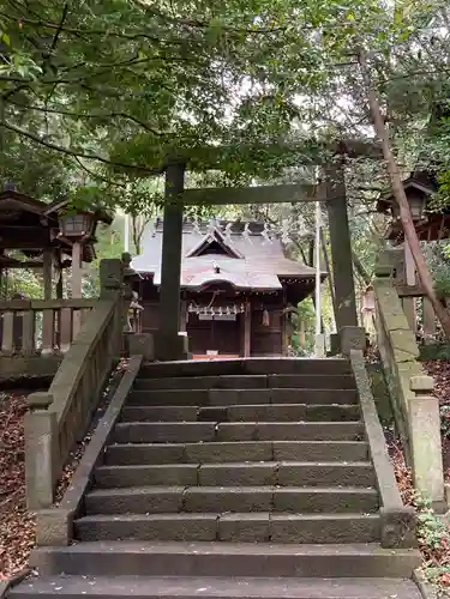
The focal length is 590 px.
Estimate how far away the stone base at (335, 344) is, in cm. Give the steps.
Opposite edges: (335, 333), (335, 355)
Actual size ≈ 34.0 cm
Apparent size = 355 - 333 = 22 px
Depth = focal length · actual size / apparent size = 590 · 34.0 / 22 = 911.8 cm
